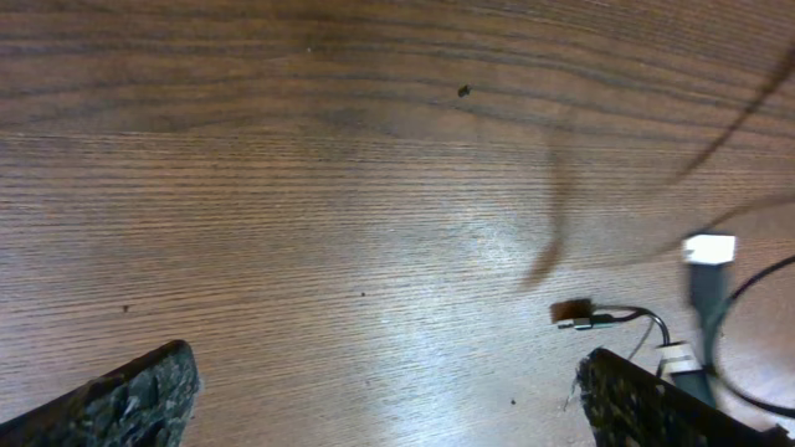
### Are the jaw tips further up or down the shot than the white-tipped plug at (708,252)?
down

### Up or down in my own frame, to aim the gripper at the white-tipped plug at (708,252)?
down

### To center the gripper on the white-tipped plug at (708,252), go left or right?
right

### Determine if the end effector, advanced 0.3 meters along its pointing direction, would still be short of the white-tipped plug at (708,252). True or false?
false

